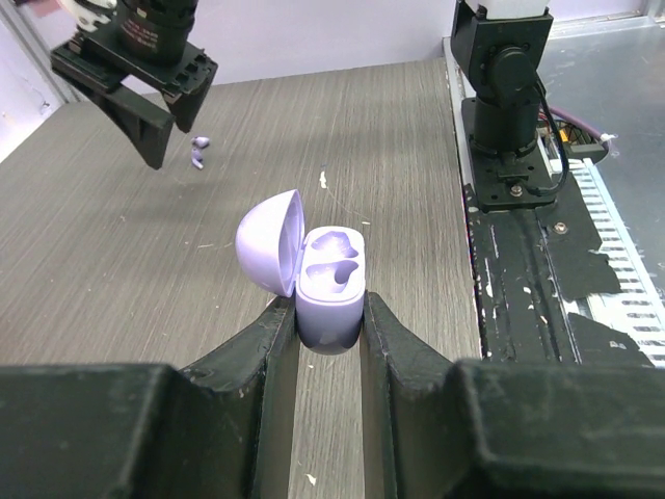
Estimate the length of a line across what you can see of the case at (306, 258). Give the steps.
True size ~ 4.8 cm
Edge pixels: (260, 203), (360, 322)
Apparent size = sqrt((360 - 260)**2 + (322 - 203)**2) = 155 px
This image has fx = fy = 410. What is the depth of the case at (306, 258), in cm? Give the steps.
Depth = focal length * true size / apparent size = 410 * 4.8 / 155 = 12.7 cm
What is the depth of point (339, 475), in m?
0.260
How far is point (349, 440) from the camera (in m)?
0.274
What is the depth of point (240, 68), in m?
0.705
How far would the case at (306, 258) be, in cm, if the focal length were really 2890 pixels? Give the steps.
Depth = focal length * true size / apparent size = 2890 * 4.8 / 155 = 89.5 cm
